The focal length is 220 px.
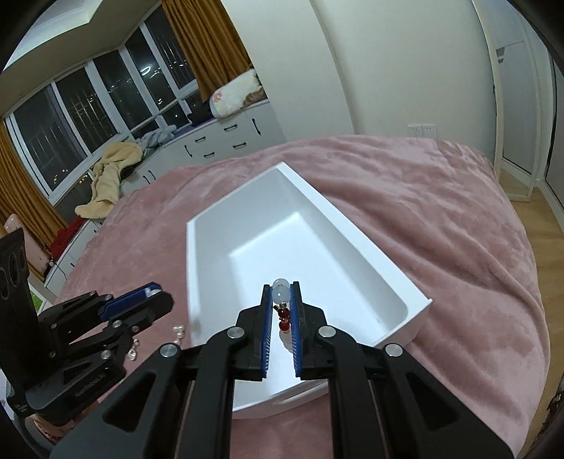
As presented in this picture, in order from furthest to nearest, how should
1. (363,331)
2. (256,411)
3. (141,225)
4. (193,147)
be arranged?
(193,147) → (141,225) → (363,331) → (256,411)

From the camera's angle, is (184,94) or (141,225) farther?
(184,94)

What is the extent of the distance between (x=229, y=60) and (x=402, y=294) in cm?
217.4

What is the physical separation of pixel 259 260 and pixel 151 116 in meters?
3.003

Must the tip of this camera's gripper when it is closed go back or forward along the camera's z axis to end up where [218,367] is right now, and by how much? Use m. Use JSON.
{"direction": "back", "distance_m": 0.071}

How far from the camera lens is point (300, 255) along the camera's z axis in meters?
0.320

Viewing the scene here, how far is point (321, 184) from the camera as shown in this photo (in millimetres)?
377

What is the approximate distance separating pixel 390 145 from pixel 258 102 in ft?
3.926

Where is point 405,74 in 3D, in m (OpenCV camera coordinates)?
(0.577, -0.749, 0.678)

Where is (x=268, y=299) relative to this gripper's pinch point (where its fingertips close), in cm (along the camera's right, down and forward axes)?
(-0.8, -0.5, -2.6)

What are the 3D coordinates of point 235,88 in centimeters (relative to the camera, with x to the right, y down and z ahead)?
(-32.2, -100.6, 121.8)

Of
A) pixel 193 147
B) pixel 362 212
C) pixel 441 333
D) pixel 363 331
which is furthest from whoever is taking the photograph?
pixel 193 147

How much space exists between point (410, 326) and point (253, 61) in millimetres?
1145

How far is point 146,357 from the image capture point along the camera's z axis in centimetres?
28.4

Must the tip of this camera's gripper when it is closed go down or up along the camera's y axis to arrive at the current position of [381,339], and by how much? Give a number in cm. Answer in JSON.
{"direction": "down", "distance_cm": 2.9}

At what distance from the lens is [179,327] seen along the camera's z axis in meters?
0.304

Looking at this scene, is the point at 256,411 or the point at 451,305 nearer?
the point at 256,411

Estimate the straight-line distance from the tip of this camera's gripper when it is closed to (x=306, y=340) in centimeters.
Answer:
5.3

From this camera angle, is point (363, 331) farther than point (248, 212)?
No

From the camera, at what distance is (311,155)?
478mm

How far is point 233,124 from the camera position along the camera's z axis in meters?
1.467

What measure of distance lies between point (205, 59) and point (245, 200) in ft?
6.553

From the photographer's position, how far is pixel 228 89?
1.245 meters

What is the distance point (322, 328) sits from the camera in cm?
8.1

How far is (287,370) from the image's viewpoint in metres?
0.212

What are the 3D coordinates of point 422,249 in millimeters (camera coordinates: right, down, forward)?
(170, 17, 222)

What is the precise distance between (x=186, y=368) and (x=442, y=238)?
272 mm
